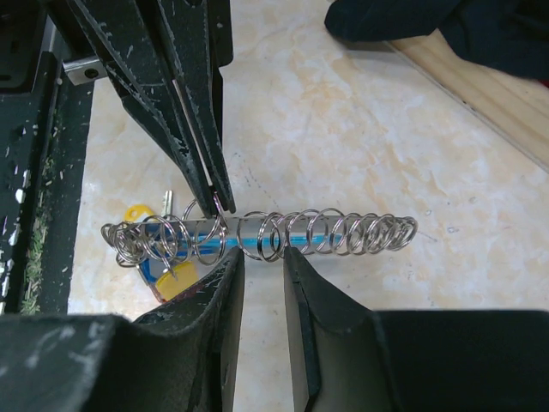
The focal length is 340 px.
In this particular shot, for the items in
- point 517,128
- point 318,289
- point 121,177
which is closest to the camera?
point 318,289

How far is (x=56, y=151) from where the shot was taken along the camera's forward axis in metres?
0.298

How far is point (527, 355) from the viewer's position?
32mm

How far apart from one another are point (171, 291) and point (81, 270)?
2.77 inches

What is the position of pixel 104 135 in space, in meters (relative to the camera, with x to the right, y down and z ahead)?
(-0.148, -0.064, 0.290)

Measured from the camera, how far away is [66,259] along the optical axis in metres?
0.266

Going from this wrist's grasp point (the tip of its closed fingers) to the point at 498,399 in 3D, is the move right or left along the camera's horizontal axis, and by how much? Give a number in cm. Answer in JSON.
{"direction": "right", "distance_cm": 2.4}

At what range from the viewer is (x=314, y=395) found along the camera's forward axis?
0.070 m

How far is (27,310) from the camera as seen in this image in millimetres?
248

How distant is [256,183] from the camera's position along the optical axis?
0.287 meters

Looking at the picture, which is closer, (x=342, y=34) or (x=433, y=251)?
(x=433, y=251)

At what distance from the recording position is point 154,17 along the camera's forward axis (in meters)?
0.110

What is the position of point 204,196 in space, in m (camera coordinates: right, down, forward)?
(-0.028, -0.005, 0.135)

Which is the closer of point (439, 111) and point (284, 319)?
point (284, 319)

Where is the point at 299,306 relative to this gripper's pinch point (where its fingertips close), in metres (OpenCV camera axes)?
(0.010, 0.005, -0.061)

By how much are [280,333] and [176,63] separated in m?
0.197

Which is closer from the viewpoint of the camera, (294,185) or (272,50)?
(294,185)

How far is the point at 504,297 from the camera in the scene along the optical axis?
273mm

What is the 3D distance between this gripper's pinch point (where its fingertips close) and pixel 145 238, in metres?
0.064

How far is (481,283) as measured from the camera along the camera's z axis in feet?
0.903

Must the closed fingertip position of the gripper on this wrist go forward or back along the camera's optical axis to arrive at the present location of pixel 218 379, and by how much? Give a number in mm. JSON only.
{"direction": "back", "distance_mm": 72}

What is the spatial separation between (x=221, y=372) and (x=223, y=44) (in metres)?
0.147

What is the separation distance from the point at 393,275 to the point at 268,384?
12.7 centimetres

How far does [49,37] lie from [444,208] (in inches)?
15.84

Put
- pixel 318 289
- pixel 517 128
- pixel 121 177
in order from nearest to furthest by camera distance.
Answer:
pixel 318 289 → pixel 121 177 → pixel 517 128

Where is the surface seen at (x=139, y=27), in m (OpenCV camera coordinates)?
(-0.044, -0.059, 0.108)

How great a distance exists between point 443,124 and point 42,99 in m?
0.375
